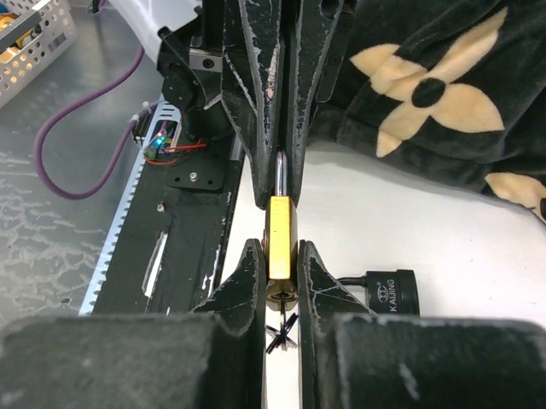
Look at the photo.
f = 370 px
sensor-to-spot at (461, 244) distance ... 403 millimetres
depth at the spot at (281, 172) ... 145 millimetres
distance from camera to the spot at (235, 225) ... 423 millimetres
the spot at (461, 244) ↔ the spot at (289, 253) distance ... 350 millimetres
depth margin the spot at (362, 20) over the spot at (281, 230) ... 271 millimetres
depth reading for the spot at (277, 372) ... 76 millimetres
